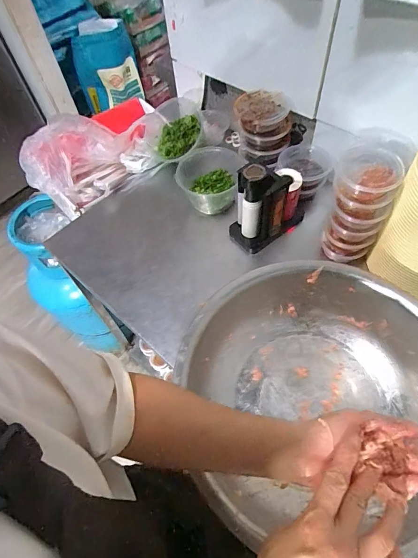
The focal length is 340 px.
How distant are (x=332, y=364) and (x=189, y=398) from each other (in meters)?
0.286

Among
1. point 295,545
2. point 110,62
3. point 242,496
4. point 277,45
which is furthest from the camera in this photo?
point 110,62

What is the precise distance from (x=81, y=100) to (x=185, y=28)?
1231mm

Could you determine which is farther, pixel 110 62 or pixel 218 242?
pixel 110 62

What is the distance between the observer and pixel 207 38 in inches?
28.67

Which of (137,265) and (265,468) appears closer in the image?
(265,468)

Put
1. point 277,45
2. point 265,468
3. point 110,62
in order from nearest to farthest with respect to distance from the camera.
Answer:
1. point 265,468
2. point 277,45
3. point 110,62

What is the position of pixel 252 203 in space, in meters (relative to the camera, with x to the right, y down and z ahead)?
(0.077, -0.133, 0.602)

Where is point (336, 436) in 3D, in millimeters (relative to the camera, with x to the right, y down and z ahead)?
(119, 147, 315)

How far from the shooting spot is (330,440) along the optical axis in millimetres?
312

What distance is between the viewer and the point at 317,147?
70.3cm

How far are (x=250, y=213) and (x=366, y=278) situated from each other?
23.5 centimetres

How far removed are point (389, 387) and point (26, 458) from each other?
0.495m

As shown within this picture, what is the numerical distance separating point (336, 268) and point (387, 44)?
337 millimetres

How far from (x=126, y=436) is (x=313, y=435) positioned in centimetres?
17.7

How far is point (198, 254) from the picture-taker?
0.701m

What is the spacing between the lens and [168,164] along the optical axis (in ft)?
2.563

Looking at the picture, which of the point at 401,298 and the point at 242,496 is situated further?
the point at 401,298

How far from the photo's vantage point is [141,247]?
0.730 m

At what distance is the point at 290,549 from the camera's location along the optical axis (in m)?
0.254

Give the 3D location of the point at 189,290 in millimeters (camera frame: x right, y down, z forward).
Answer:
(-37, 21, 646)

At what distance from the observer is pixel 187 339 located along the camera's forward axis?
47.7 cm

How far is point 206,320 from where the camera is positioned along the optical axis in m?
0.493
